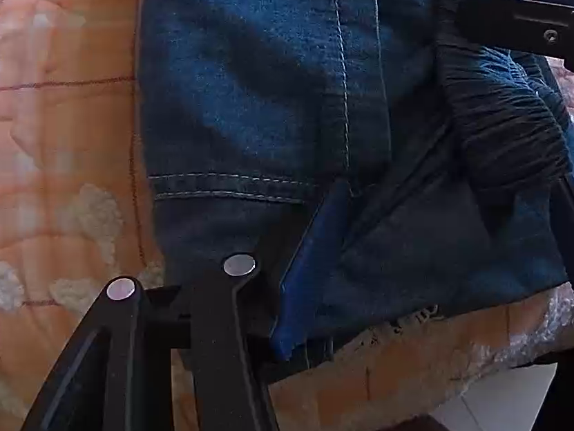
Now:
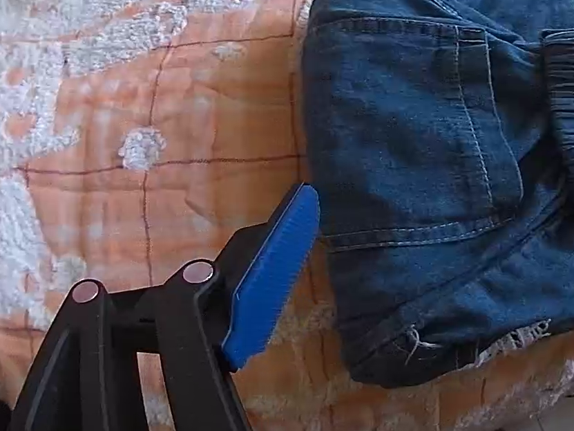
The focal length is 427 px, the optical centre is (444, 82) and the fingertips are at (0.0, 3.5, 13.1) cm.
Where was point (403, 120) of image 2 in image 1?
[256, 31]
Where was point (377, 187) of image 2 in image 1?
[214, 118]
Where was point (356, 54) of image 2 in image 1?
out of view
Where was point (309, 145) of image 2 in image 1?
[140, 60]
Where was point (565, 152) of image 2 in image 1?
[450, 87]
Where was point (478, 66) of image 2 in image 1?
out of view
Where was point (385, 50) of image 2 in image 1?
out of view
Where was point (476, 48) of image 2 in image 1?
out of view
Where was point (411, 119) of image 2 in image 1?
[266, 32]
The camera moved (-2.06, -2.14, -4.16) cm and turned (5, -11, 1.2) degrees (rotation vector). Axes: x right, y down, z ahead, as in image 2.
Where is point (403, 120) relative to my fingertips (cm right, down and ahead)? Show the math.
Match in image 1: (256, 31)
Lens distortion: too large to triangulate
Depth ≈ 16.7 cm
Right of the camera = (x - centre x) × depth / focal length = (403 - 444) × 16.7 / 427 = -1.6 cm
Down from the camera = (y - centre y) × depth / focal length = (120 - 82) × 16.7 / 427 = 1.5 cm
From the fingertips = (right, down, depth) - fingertips = (-1.6, 1.5, 16.7) - (0.0, 3.5, 13.1) = (-1.6, -2.0, 3.6) cm
If I closed now, would that point be between the fingertips? no
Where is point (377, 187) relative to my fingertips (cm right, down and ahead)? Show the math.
Match in image 1: (214, 118)
Lens distortion: too large to triangulate
Depth ≈ 15.0 cm
Right of the camera = (x - centre x) × depth / focal length = (377 - 444) × 15.0 / 427 = -2.4 cm
Down from the camera = (y - centre y) × depth / focal length = (187 - 82) × 15.0 / 427 = 3.7 cm
From the fingertips = (right, down, depth) - fingertips = (-2.4, 3.7, 15.0) - (0.0, 3.5, 13.1) = (-2.4, 0.2, 1.9) cm
If I closed now, would that point be between the fingertips? no
